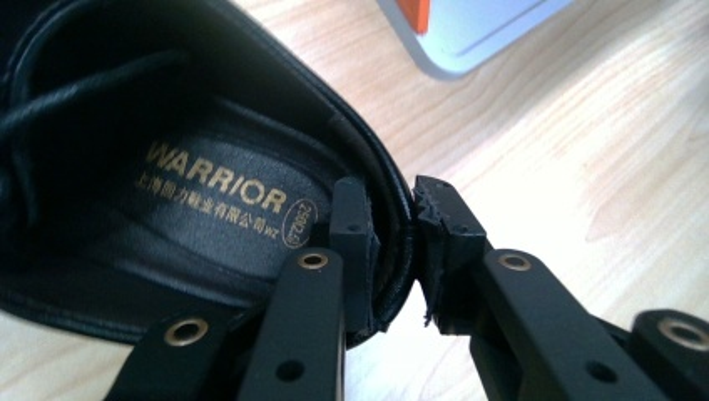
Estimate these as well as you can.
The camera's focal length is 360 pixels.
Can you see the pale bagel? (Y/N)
N

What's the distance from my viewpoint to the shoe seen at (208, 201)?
Around 6.2 inches.

